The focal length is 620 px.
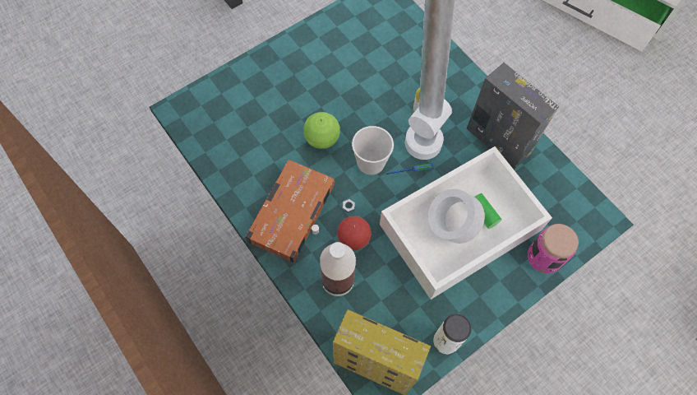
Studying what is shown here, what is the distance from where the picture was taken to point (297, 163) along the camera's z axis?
1.403 meters

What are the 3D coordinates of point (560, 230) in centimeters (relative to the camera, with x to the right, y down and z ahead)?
(43.0, 6.8, 125.9)

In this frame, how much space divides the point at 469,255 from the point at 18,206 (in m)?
1.526

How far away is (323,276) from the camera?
4.051 feet

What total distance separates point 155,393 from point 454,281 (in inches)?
25.39

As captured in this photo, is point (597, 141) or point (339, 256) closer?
point (339, 256)

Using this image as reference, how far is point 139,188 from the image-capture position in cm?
207.9

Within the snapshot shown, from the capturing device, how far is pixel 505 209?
1.395m

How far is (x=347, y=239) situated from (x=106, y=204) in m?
1.099

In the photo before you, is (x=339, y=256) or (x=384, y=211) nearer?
(x=339, y=256)

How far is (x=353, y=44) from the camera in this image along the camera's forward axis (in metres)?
1.577

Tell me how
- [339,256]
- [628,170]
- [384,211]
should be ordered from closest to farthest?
[339,256] → [384,211] → [628,170]

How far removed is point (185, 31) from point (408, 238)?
1.428 metres

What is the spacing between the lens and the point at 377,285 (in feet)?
4.338

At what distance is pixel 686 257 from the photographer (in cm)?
200.7

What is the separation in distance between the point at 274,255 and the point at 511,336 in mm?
909

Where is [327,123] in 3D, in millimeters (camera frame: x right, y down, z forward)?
(-47, -167, 1395)

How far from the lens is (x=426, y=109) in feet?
4.234

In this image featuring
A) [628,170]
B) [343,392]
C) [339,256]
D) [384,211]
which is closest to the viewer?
[339,256]

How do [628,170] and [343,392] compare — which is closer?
[343,392]

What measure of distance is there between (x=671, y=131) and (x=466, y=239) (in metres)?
1.303

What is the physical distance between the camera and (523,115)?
1273mm

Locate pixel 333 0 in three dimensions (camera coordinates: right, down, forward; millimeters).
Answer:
(-59, -768, 2416)
